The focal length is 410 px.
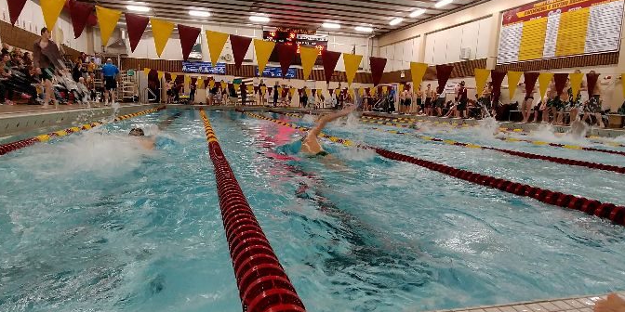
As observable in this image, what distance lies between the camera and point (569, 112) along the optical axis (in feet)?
41.1

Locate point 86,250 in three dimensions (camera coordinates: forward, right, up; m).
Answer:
(2.17, -1.25, -0.52)

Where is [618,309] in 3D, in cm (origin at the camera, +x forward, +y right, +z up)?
(115, 79, -40)

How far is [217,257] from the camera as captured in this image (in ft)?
7.28

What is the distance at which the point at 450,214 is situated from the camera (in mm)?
3320

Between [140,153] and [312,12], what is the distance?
1481 cm

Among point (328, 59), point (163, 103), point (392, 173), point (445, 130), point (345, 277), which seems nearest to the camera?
point (345, 277)

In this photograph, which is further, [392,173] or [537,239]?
[392,173]

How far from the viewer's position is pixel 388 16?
63.9ft

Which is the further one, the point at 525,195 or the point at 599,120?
the point at 599,120

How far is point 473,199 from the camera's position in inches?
152

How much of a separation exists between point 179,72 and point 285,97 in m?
6.02

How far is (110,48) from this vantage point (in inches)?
818

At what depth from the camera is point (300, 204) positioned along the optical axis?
3.38m

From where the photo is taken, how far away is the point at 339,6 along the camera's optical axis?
57.5 feet

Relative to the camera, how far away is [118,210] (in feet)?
9.71

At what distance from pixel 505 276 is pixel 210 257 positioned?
5.13 ft

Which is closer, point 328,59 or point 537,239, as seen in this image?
point 537,239

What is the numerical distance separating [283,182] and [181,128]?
18.5 feet

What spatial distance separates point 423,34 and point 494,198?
726 inches

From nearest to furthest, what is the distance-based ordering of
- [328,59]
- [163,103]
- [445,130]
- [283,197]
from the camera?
[283,197] < [328,59] < [445,130] < [163,103]

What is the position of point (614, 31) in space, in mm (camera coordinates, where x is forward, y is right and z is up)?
(12715, 8487, 3534)

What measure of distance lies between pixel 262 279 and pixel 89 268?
3.31ft
